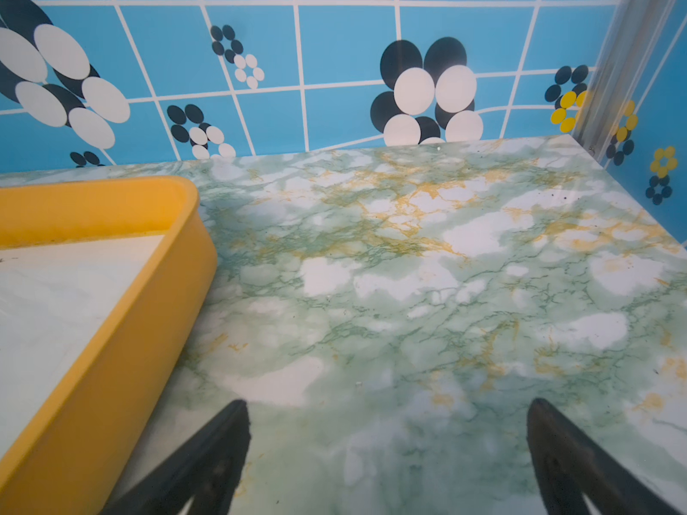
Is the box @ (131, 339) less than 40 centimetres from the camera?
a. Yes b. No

a

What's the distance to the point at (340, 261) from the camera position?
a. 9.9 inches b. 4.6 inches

a

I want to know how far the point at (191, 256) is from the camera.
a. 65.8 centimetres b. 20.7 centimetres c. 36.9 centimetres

b

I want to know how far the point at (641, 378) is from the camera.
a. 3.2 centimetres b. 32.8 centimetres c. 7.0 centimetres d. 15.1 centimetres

d

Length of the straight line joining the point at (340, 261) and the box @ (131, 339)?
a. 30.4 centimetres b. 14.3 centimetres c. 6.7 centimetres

b

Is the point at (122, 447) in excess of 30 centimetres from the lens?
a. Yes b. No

b

